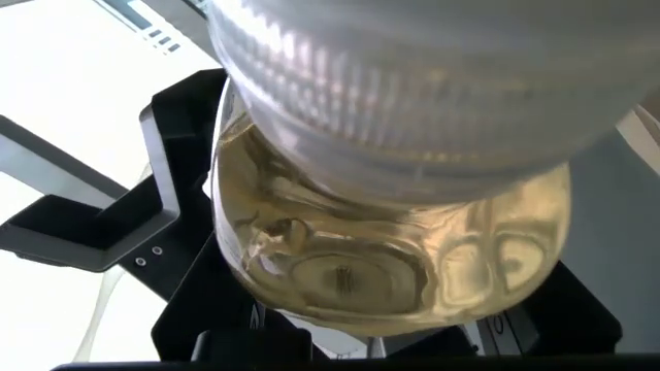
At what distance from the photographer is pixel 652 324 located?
3.047ft

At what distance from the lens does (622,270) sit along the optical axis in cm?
105.4
